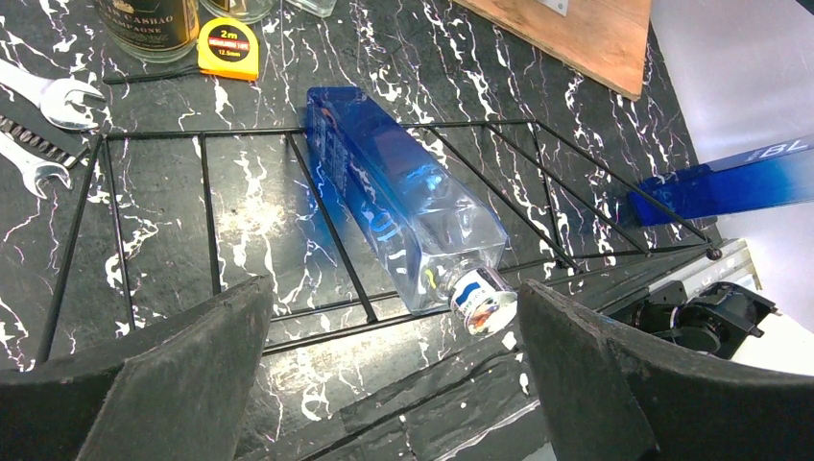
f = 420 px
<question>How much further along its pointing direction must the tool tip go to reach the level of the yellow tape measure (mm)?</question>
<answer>331</answer>
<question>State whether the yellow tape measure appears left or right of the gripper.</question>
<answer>left</answer>
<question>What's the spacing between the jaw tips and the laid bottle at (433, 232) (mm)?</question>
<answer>96</answer>
